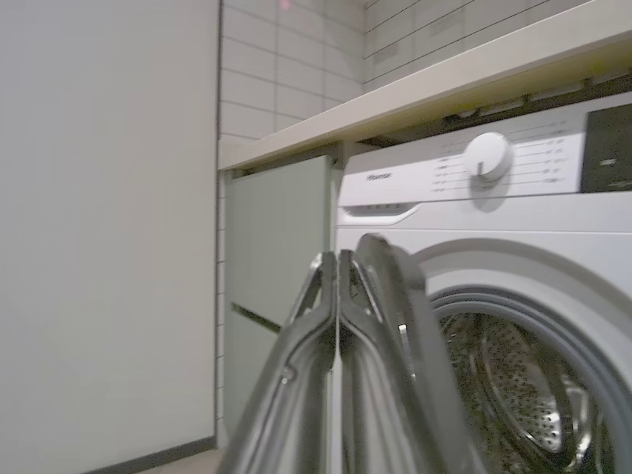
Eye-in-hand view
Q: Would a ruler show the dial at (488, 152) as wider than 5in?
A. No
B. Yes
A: A
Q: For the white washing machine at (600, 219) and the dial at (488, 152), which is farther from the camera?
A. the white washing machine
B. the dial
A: B
